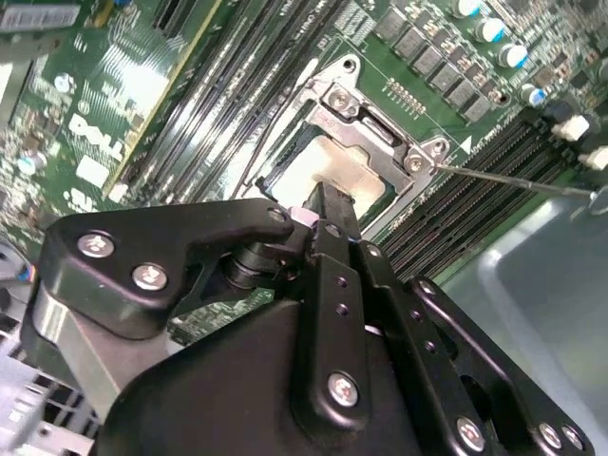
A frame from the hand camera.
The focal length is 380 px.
which one is more distant the surface at (435, 294) or the surface at (311, 321)
a) the surface at (435, 294) b) the surface at (311, 321)

a) the surface at (435, 294)

Please tell me the depth of the surface at (282, 349) as seen from the camera.
a) 6.0in b) 12.3in c) 2.9in d) 1.4in

c) 2.9in

Find the depth of the surface at (286, 276).
a) 4.4in b) 2.1in

a) 4.4in

